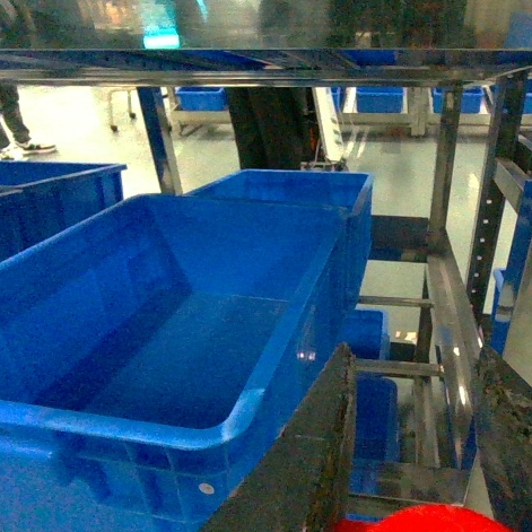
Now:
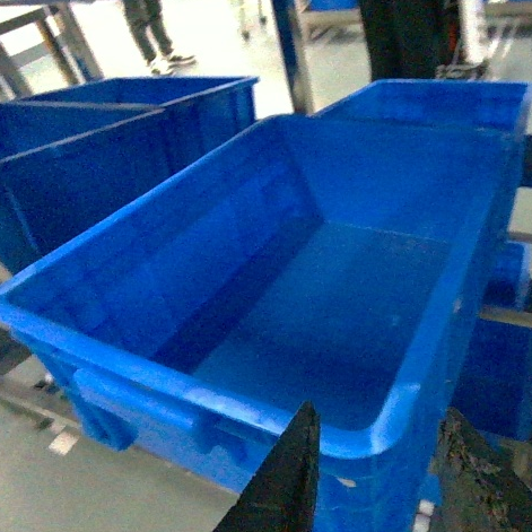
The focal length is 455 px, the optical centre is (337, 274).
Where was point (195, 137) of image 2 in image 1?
[57, 218]
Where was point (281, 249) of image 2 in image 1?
[148, 318]
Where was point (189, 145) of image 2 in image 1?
[49, 226]
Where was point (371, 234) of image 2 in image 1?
[236, 300]
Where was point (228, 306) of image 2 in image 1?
[91, 376]
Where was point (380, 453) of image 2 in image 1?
[229, 440]
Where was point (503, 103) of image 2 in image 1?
[349, 189]
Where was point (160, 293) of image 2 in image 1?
[14, 362]
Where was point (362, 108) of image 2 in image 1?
[227, 193]
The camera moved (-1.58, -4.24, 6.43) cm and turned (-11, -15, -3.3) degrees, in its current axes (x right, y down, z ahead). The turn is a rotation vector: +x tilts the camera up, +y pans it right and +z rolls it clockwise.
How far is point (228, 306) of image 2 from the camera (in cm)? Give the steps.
Match in image 1: (91, 376)
Lens distortion: small
Corrected for the turn = (91, 376) rotated by (11, 15, 3.3) degrees = (230, 272)
Disparity in y = 272 − 306 = -34 px
Pixels from centre = 272 − 274 = -2 px
Depth = (focal length × move down − pixels from centre × move ahead) ÷ disparity = (455 × (-4.24) − (-2) × 6.43) ÷ (-34) = (-1929.2 − (-12.86)) ÷ (-34) = -1916.34 ÷ (-34) = 56.4 cm
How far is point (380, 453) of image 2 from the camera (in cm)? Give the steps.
Match in image 1: (229, 440)
Lens distortion: small
Corrected for the turn = (229, 440) rotated by (11, 15, 3.3) degrees = (346, 340)
Disparity in y = 340 − 453 = -113 px
Pixels from centre = 340 − 274 = 66 px
Depth = (focal length × move down − pixels from centre × move ahead) ÷ disparity = (455 × (-4.24) − 66 × 6.43) ÷ (-113) = (-1929.2 − 424.38) ÷ (-113) = -2353.58 ÷ (-113) = 20.8 cm
